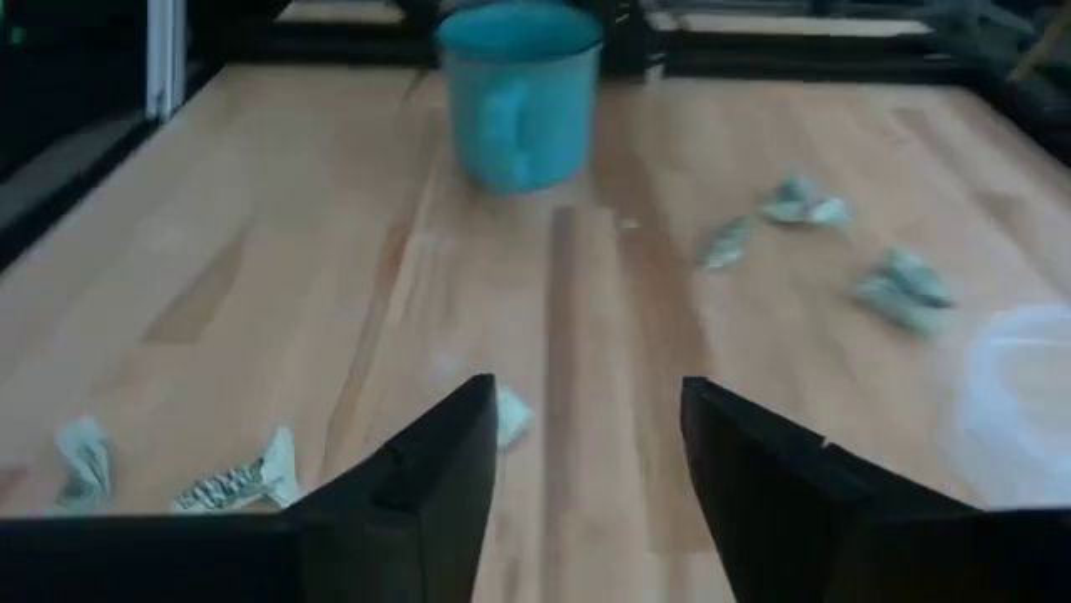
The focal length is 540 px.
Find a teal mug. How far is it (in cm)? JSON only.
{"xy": [521, 92], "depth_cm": 32.0}
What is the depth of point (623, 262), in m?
0.333
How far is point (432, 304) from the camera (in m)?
0.303
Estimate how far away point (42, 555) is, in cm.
3.5
